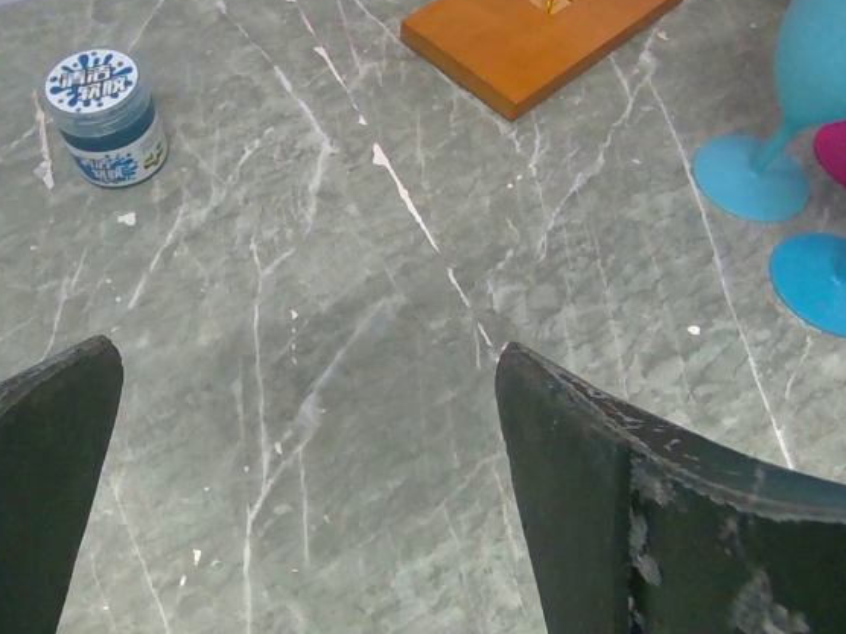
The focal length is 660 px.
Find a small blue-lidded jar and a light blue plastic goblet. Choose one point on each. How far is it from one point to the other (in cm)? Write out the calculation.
Small blue-lidded jar: pixel (99, 101), depth ~ 40.2 cm
Light blue plastic goblet: pixel (834, 280), depth ~ 39.8 cm
Difference in the image plane ~ 46.4 cm
Depth difference = 40.2 - 39.8 = 0.4 cm
Distance = sqrt(difference in the image plane**2 + depth difference**2) = sqrt(46.4**2 + 0.4**2) = 46.4 cm
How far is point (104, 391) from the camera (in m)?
0.139
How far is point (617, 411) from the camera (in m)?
0.101
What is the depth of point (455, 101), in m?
0.489
